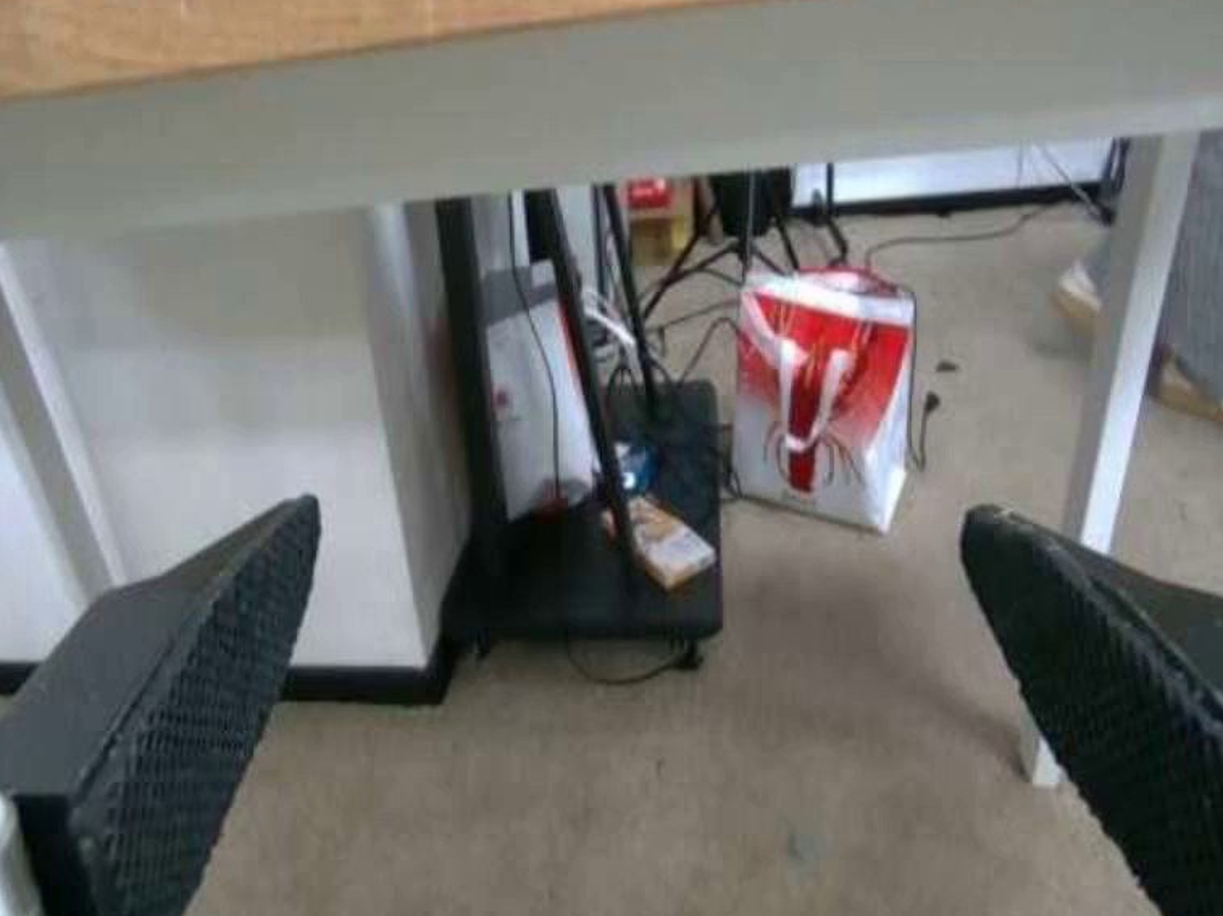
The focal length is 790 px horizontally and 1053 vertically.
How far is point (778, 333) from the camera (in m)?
1.31
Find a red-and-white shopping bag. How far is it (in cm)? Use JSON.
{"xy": [823, 383], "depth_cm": 126.7}
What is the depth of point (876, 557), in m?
1.28
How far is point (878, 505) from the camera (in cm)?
131.3
